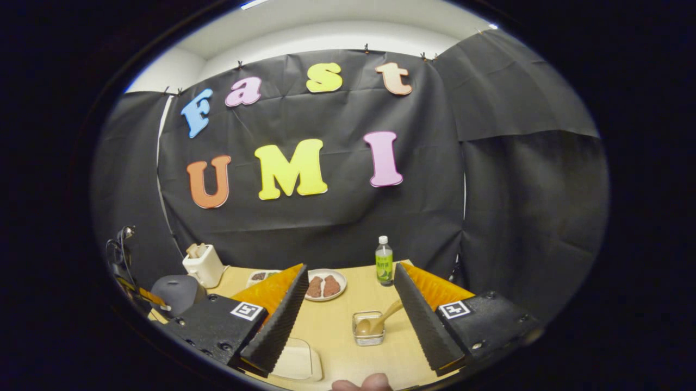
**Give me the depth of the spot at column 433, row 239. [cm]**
86.1

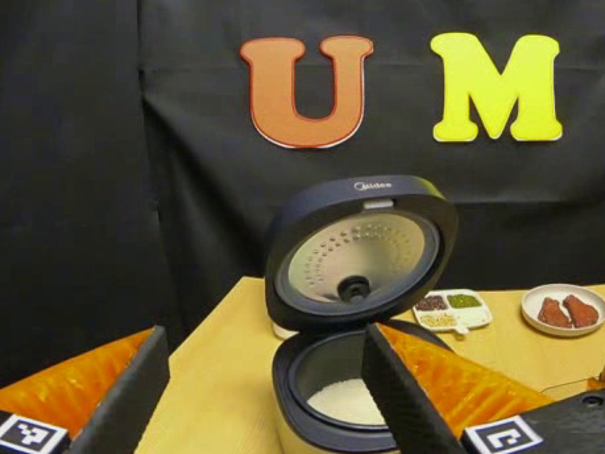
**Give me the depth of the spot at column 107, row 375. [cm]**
11.2

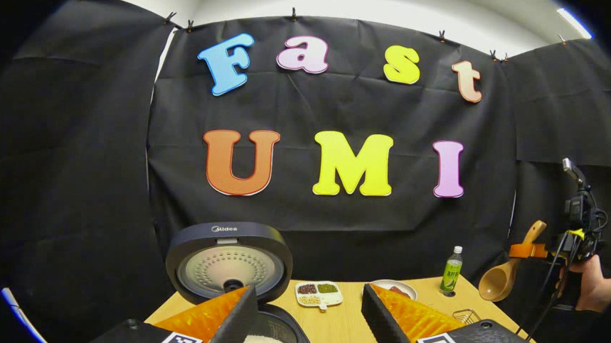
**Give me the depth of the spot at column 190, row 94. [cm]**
85.1

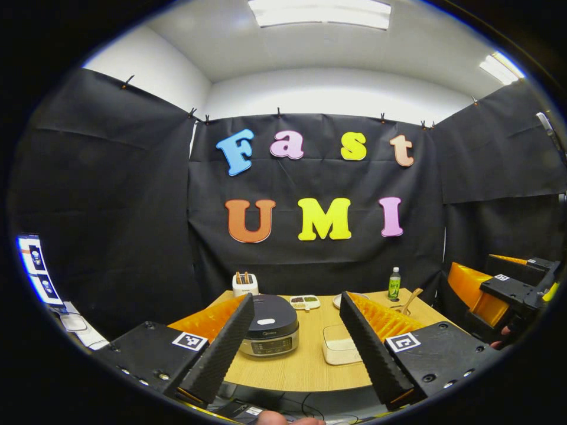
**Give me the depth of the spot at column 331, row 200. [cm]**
110.3

